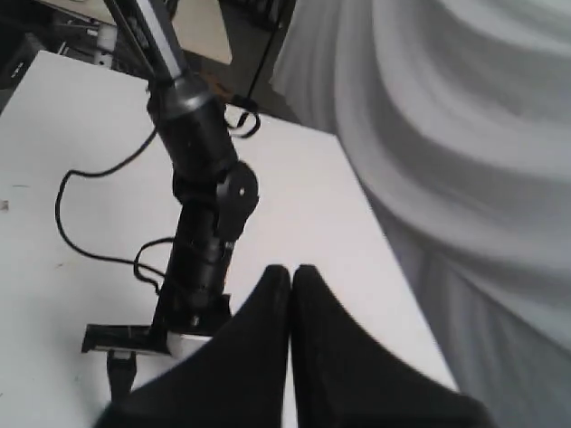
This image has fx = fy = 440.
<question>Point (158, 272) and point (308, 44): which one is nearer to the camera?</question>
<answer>point (158, 272)</answer>
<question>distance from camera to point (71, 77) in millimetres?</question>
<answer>872 millimeters</answer>
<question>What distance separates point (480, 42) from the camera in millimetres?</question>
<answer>1080 millimeters</answer>
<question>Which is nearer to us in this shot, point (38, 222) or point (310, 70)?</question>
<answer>point (38, 222)</answer>
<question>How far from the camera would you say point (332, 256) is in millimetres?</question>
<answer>803 millimeters</answer>
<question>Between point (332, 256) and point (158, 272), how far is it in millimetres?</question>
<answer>337 millimeters</answer>
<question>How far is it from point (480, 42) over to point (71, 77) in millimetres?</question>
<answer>928 millimeters</answer>
